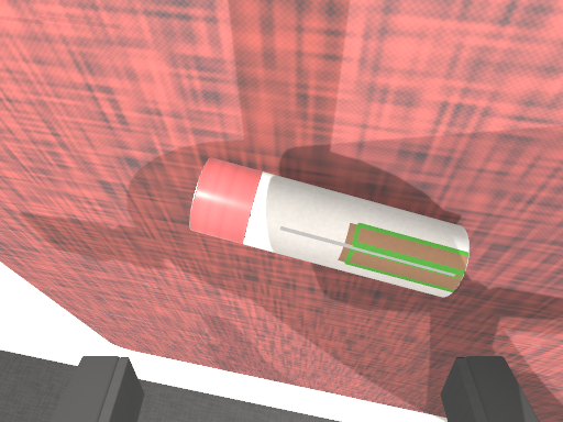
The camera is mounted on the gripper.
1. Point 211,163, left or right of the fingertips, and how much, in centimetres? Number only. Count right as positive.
-1.5
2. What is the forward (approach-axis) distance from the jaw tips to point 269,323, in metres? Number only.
0.045
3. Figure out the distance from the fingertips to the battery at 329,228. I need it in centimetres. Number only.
5.1
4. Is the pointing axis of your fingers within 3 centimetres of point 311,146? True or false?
False.
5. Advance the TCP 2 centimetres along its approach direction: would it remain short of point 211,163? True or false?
False.
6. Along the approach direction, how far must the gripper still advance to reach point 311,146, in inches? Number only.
0.3
